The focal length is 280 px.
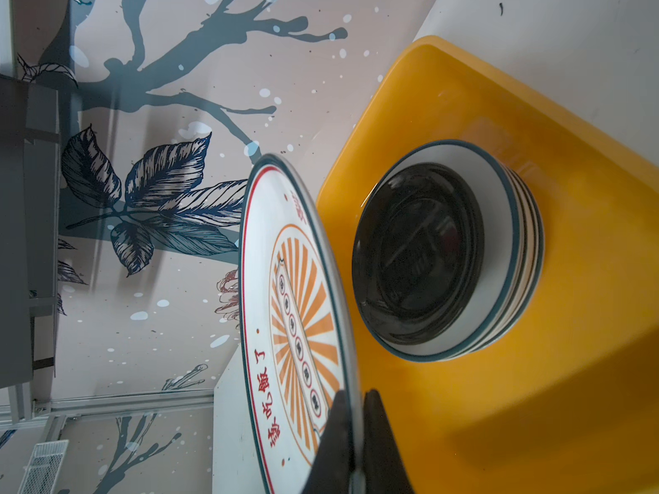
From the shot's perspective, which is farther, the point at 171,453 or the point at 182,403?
the point at 182,403

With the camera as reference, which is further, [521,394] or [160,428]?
[160,428]

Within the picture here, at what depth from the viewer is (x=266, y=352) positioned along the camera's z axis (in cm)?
20.6

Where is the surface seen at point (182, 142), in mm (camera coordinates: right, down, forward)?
(-222, -150, 452)

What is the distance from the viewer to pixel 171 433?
87.3 cm

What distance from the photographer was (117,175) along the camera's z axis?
0.466m

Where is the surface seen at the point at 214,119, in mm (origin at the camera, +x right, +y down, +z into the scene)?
(-169, -180, 438)

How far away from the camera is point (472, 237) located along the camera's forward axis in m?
0.192

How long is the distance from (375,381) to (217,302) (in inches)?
21.17

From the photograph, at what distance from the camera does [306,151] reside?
50.1cm

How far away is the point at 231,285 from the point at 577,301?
2.094ft

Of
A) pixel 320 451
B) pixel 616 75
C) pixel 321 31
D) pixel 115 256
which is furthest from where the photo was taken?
pixel 115 256

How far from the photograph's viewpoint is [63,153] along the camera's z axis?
0.429 metres

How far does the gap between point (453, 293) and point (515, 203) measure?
71 millimetres

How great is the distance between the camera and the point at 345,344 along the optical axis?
0.081 meters

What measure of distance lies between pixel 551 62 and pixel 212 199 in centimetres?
50.7

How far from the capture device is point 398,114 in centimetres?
33.0

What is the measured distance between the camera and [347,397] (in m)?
0.080

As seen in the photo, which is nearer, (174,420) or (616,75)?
(616,75)

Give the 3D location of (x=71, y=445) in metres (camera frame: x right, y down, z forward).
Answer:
(-0.632, 0.459, 0.773)

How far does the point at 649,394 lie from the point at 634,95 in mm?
182

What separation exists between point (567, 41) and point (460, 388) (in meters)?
0.295

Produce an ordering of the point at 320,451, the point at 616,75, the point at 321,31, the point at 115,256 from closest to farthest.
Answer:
1. the point at 320,451
2. the point at 616,75
3. the point at 321,31
4. the point at 115,256
